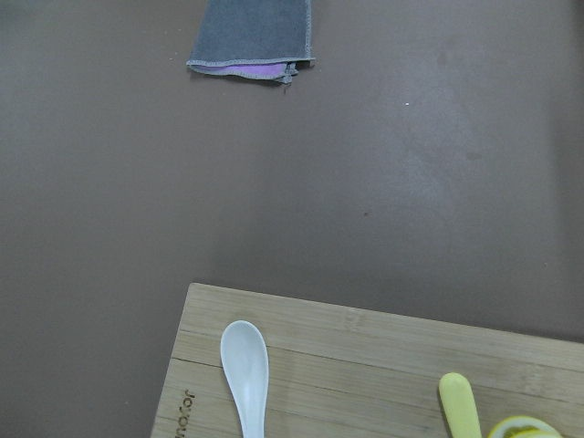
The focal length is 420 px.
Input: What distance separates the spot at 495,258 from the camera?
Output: 35.4 cm.
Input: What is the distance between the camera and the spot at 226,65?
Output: 45.7 cm.
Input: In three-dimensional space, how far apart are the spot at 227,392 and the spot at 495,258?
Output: 24.5 cm.
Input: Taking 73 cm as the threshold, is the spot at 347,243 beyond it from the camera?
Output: Nope.
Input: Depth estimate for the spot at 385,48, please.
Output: 44.4 cm.
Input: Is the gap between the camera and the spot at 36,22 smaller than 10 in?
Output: Nope.
